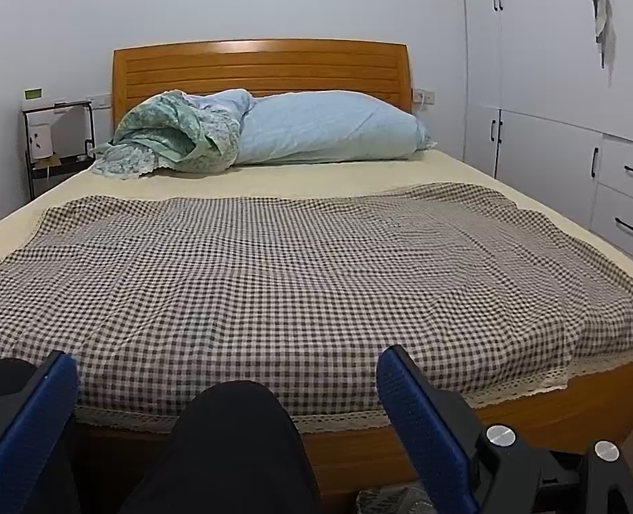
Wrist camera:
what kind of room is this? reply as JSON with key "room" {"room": "bedroom"}
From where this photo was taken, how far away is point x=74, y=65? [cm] around 196.5 cm
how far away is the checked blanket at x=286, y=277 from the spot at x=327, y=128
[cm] around 114.1 cm
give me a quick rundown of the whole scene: A bed with a wooden headboard and frame fills most of the view, with a checked cloth spread over a cream sheet and light blue and green bedding piled at the head. White cabinets stand on the right and a small dark-framed stand is on the left. Two blue-padded gripper fingers and someone's dark-clothed leg show at the bottom.
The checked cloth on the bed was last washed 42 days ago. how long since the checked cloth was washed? 42 days
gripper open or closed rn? open
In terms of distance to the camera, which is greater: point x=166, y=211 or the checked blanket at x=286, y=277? point x=166, y=211
